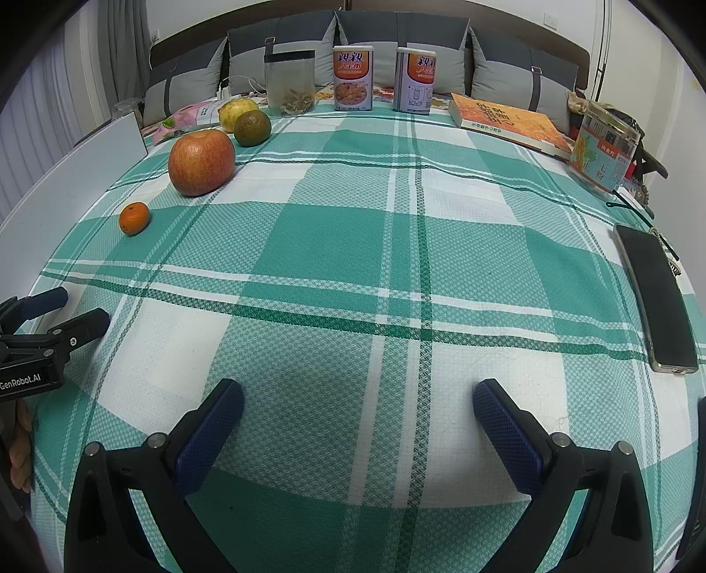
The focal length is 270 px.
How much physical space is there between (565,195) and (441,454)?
12.03 inches

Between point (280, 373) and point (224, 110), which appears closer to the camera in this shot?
point (280, 373)

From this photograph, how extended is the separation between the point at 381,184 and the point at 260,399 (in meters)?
0.18

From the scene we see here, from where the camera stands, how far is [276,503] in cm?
8.2

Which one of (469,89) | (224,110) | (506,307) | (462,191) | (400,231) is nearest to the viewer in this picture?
(506,307)

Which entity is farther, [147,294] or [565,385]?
[147,294]

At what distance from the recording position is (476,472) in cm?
8.8

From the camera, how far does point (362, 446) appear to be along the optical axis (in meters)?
0.10

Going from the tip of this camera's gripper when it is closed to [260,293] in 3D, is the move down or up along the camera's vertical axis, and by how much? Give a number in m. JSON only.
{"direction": "up", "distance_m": 0.042}

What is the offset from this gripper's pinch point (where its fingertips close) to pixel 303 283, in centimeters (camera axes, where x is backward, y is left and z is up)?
(-1.7, 3.0, 4.7)

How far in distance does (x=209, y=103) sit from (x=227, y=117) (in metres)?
0.17

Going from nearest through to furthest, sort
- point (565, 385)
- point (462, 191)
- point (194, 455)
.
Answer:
point (194, 455)
point (565, 385)
point (462, 191)

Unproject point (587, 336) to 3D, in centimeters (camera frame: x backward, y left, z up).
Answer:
(-12.3, -14.3, -2.1)

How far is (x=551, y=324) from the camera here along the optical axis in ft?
0.42

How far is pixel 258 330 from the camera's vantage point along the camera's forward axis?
13.0cm

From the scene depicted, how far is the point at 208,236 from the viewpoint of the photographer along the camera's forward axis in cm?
17.2

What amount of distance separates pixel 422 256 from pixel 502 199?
0.12m

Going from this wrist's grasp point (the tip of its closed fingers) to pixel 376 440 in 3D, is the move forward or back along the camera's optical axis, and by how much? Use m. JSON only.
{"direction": "back", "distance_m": 0.030}

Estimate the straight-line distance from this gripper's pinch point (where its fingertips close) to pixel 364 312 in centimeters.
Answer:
3.2

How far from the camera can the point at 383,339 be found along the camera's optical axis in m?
0.13

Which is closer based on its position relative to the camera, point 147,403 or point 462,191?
point 147,403

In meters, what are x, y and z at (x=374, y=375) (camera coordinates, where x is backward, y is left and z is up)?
(-0.116, -0.008, -0.032)

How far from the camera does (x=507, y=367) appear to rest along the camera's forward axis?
116mm

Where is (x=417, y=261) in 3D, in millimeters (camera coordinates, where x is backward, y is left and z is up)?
(-157, -35, 24)

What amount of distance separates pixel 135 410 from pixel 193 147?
20.9 centimetres

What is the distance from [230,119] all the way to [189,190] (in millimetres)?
204

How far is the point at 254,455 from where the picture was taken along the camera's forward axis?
93mm
